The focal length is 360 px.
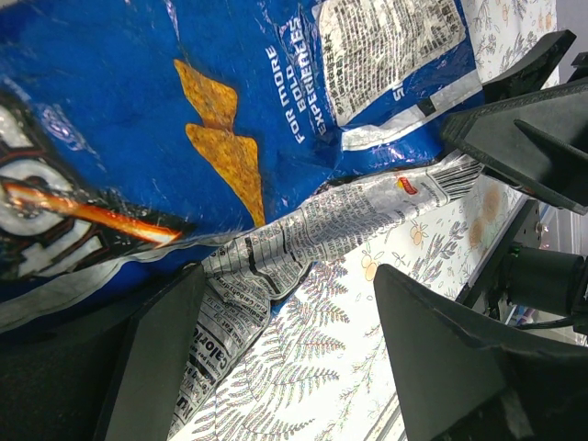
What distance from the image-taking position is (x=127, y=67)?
0.093 meters

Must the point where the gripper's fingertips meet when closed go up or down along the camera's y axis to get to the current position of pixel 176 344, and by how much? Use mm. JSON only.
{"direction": "down", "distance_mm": 20}

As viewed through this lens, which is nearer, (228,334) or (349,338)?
(228,334)

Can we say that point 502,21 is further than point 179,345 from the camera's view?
Yes

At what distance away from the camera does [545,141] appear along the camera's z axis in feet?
0.558

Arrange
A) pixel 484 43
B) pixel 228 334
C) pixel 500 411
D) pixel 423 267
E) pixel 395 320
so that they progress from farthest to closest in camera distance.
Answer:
pixel 484 43
pixel 423 267
pixel 228 334
pixel 395 320
pixel 500 411

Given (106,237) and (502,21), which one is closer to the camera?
(106,237)

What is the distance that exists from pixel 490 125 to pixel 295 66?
0.334 ft

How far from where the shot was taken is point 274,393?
196 mm

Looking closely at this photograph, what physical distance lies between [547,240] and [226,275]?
0.512 m

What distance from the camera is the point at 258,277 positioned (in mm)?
163

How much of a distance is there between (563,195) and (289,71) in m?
0.149

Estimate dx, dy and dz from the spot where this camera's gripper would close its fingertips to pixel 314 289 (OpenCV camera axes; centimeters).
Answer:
(1.5, 1.8, 5.8)

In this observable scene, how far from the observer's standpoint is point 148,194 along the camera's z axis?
0.312ft

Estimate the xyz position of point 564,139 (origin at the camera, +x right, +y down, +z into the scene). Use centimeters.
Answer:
(13.1, -4.2, 17.2)

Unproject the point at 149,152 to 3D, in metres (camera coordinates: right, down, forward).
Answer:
(-0.040, -0.020, 0.096)

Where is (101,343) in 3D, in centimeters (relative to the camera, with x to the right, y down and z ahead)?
(-4.0, 2.4, 7.2)

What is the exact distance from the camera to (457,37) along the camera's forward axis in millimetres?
184

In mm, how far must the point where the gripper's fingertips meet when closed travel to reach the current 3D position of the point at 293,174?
41

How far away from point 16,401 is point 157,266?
63 mm

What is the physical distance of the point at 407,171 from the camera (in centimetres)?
17.5

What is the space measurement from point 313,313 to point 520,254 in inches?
10.63

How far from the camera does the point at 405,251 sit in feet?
0.865

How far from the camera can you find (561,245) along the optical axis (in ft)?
1.875

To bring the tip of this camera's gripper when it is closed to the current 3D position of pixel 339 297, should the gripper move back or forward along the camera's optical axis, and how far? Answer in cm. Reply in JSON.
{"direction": "forward", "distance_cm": 7.3}

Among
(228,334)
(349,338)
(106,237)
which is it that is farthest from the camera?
(349,338)

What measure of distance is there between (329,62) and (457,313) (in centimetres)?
10.4
